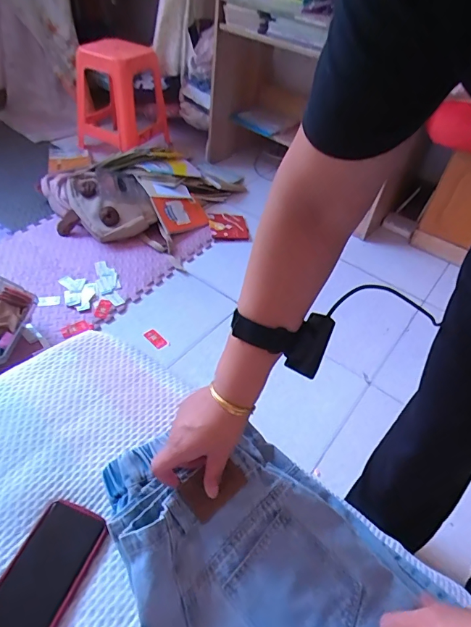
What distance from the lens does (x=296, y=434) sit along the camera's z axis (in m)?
1.184

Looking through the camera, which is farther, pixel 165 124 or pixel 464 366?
pixel 165 124

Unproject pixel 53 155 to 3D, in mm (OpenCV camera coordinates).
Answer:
(-1054, -919, 2408)

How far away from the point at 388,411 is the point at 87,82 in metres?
2.172

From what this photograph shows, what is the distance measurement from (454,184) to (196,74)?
1.363 meters

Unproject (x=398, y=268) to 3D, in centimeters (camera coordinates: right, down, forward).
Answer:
(76.4, -21.3, 194.7)

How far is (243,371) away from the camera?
0.438 meters

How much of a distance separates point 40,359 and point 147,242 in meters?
1.124

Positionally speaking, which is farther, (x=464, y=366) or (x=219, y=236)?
(x=219, y=236)

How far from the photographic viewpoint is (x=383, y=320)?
4.842 ft

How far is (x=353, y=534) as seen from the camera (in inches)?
19.12

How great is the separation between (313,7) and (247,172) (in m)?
0.814

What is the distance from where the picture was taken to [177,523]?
463 millimetres

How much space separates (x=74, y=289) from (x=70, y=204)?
0.437m

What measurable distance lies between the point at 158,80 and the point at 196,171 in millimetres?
665

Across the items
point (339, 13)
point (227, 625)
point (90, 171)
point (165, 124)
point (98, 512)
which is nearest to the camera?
point (339, 13)

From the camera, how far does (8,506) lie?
51.3cm

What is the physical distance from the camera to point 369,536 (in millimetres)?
506

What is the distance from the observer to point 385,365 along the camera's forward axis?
139.1cm

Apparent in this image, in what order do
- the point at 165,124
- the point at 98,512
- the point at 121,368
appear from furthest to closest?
the point at 165,124 → the point at 121,368 → the point at 98,512

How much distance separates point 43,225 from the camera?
1.834 metres

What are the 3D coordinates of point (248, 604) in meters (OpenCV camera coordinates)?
(0.013, 0.305, 0.433)
